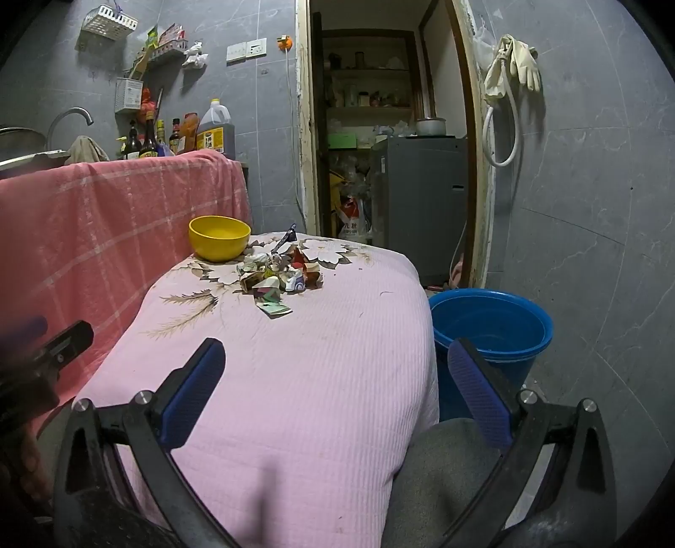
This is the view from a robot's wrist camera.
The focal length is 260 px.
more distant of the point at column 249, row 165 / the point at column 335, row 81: the point at column 335, row 81
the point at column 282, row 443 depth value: 6.2 inches
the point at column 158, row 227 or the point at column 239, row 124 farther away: the point at column 239, row 124
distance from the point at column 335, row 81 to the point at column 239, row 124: 58.0 inches
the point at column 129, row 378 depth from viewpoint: 7.6 inches
